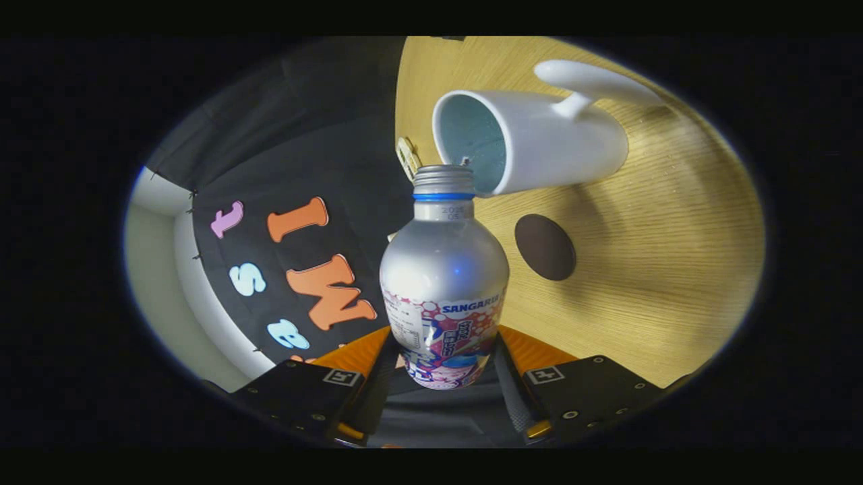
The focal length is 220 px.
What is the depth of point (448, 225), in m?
0.092
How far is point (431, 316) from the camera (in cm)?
9.1
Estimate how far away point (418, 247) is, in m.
0.090
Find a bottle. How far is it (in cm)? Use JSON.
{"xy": [445, 267], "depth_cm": 8.6}
